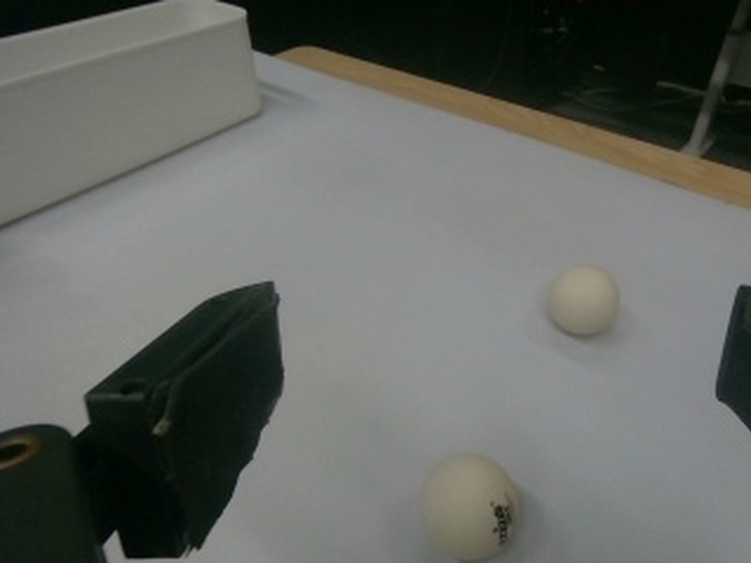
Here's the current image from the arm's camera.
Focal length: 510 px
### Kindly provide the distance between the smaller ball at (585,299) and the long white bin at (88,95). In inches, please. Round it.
approximately 15 inches

